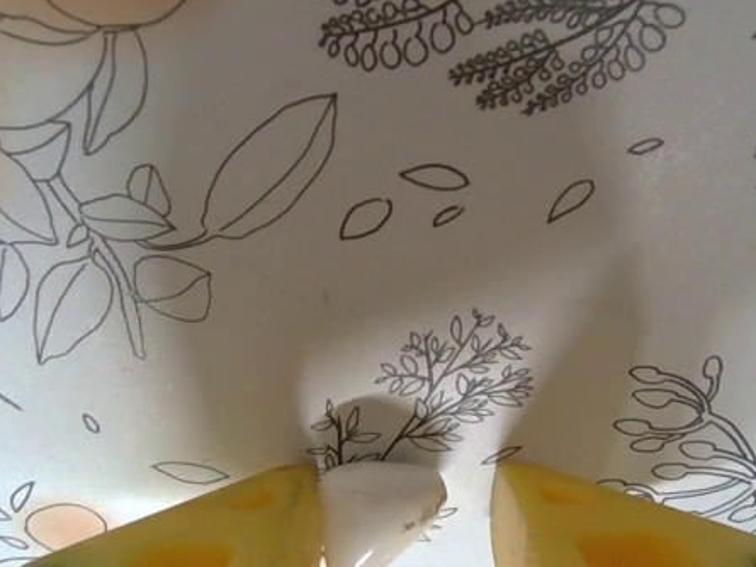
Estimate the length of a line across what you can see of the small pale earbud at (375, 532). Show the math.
True size ≈ 1.3 cm
Edge pixels: (324, 536), (424, 529)
Apparent size = √((424 - 324)² + (536 - 529)²) = 100 px
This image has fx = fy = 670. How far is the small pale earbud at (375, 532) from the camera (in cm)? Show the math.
Distance = focal length × true size / apparent size = 670 × 1.3 / 100 = 8.7 cm
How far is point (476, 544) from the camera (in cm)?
9.9
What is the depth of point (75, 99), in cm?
6.4
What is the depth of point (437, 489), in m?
0.087
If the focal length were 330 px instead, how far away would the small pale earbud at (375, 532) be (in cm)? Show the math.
Distance = focal length × true size / apparent size = 330 × 1.3 / 100 = 4.3 cm
